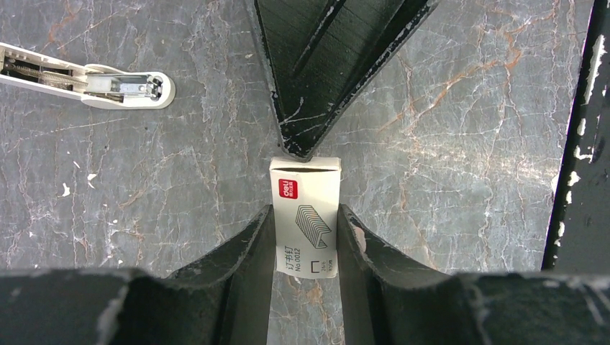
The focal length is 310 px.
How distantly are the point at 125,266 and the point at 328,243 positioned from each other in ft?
0.596

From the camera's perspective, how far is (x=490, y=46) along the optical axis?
0.209m

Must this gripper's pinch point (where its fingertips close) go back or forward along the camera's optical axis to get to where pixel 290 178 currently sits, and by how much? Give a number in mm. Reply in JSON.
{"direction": "back", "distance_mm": 20}

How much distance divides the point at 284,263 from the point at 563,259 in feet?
0.577

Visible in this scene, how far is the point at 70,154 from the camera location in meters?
0.251

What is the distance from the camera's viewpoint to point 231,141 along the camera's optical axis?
0.231m

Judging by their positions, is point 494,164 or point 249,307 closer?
point 249,307

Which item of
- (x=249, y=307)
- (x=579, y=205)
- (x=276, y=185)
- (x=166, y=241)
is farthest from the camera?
(x=166, y=241)

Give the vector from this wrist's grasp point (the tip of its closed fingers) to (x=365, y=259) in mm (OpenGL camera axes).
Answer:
(17, -4, 66)

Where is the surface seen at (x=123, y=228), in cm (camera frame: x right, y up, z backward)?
(-14.4, -4.2, -23.9)

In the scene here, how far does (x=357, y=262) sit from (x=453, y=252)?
0.486 ft

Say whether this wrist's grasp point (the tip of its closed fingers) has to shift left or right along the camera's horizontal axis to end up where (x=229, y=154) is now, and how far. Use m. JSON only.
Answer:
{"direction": "left", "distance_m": 0.057}

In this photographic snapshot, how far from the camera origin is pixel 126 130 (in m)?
0.245

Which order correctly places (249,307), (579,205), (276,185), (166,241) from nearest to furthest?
(249,307)
(276,185)
(579,205)
(166,241)

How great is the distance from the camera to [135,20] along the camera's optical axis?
0.828ft

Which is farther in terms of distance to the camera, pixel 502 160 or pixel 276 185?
pixel 502 160

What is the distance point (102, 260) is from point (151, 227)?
1.91 inches

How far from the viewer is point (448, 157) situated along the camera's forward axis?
8.17 inches

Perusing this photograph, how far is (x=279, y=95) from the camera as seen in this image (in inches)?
4.49

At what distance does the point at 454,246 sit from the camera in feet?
0.664

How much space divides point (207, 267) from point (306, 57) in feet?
0.243

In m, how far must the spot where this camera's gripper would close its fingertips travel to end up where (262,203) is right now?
0.081

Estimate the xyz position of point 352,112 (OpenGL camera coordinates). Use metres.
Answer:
(0.030, 0.043, -0.220)

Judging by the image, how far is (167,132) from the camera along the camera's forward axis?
0.786 feet

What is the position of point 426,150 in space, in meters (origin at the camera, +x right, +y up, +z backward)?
(0.079, 0.016, -0.210)

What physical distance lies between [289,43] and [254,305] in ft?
0.270
